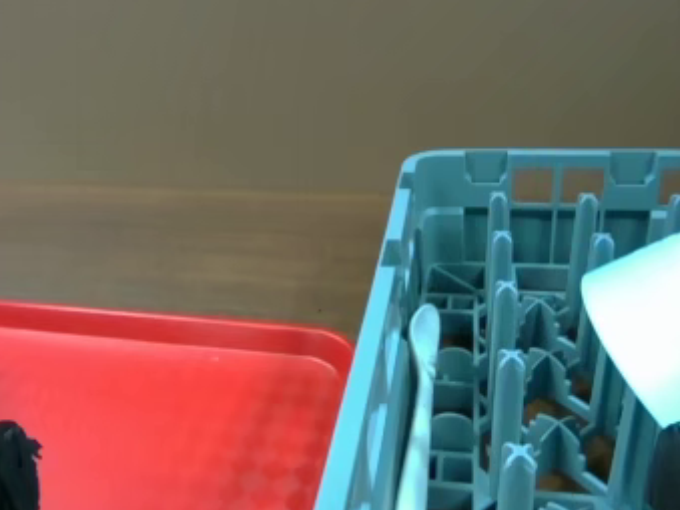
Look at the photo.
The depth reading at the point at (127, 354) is 44.2cm.
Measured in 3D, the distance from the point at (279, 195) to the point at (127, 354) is 26.9cm.
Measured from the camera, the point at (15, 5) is 64.1cm away.
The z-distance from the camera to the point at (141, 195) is 69.0cm.
